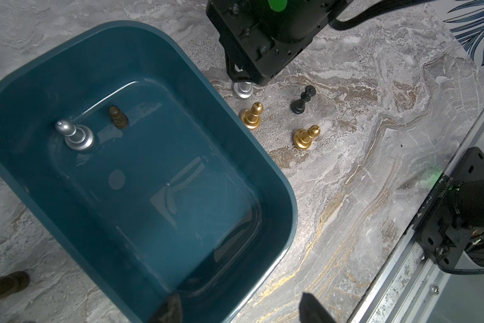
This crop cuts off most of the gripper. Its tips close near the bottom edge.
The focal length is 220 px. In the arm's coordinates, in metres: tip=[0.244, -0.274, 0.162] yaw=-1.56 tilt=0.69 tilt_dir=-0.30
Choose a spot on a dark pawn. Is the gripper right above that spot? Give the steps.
Dark pawn: pixel (297, 107)
Spot straight below the gripper: (208, 259)
Error right in the picture: about 0.107 m
Error up in the picture: about 0.175 m
Picture right, in the arm's axes = (cos(yaw), sin(yaw)) = (cos(-1.56), sin(-1.56)) = (0.011, -1.000)
Picture up, in the arm's axes = (-sin(yaw), cos(yaw)) = (1.000, 0.011)
Move = error right * picture right + error up * picture up = 0.107 * (0.011, -1.000) + 0.175 * (1.000, 0.011) = (0.176, -0.105) m
Goal = tip + move = (0.244, -0.274) + (0.176, -0.105) = (0.420, -0.379) m
Length of the move = sqrt(0.176^2 + (-0.105)^2) = 0.205 m
Lined up (within 0.02 m)? 0.205 >= 0.02, so no
